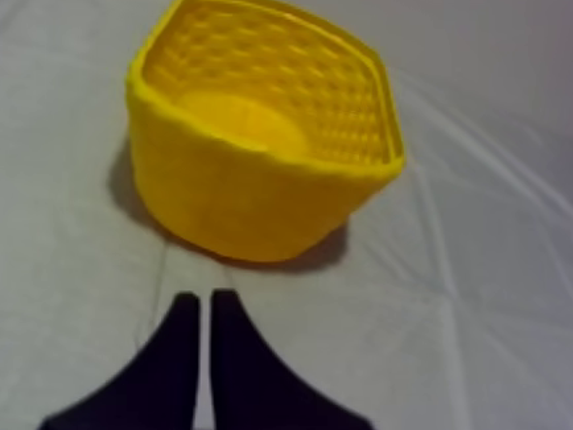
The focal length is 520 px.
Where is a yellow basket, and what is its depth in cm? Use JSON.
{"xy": [268, 172], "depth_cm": 27.5}
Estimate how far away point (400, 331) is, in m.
0.341
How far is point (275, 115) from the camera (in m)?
0.476
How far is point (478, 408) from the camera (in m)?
0.308
